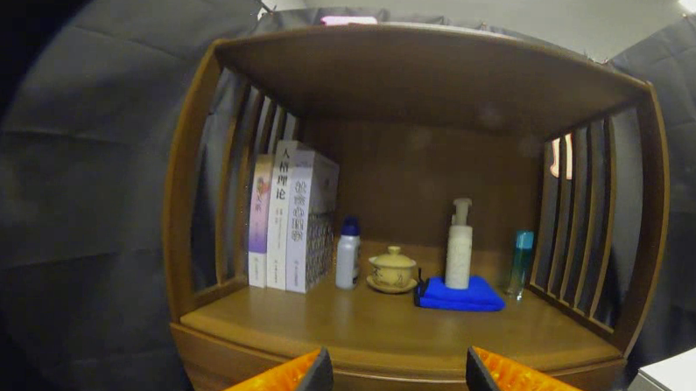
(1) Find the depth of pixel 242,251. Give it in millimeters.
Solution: 422 mm.
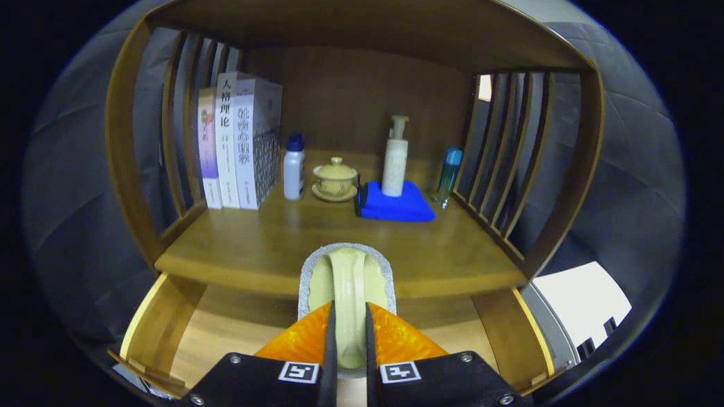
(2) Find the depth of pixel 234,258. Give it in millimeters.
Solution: 248 mm.
